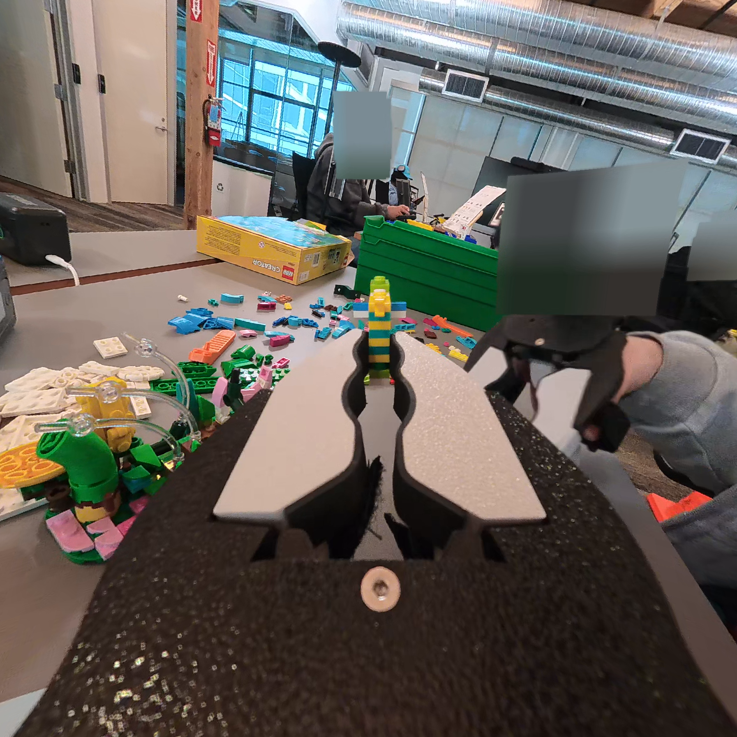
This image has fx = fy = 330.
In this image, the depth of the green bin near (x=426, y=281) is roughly 57 cm.
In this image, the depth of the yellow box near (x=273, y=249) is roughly 53 cm.
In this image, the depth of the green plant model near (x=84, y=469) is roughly 14 cm.
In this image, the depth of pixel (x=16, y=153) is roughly 345 cm.
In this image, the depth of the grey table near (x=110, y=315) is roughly 32 cm.
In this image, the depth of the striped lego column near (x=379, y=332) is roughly 12 cm.
